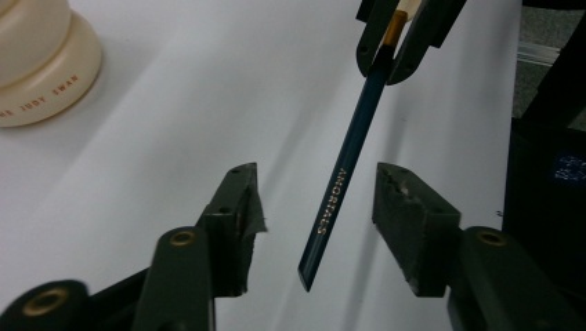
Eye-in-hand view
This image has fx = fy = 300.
Q1. the camera and the cream cup located at 38,62 more than 9 cm apart? Answer in JSON.
A1. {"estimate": true}

Q2. Can you see whether the handle located at 342,186 or the surface at 224,308 is farther from the camera? Answer in JSON.
A2. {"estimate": "surface at 224,308"}

Q3. Compute the depth of the surface at 275,304 in camera coordinates. Answer in cm. Answer in JSON.
A3. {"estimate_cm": 14.8}

Q4. Work out how far the handle located at 342,186 is from the cream cup located at 38,62. Answer in cm. Answer in JSON.
A4. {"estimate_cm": 19.7}

Q5. Would you say the surface at 525,53 lies more than 300 cm from where the camera is? Answer in JSON.
A5. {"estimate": false}

Q6. Judge whether the surface at 248,171 lies more than 6 cm away from the camera. Answer in JSON.
A6. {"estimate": true}

Q7. What's the spatial distance between the surface at 38,206 and the surface at 224,308, in cm? Answer in JSON.
A7. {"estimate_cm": 13.1}

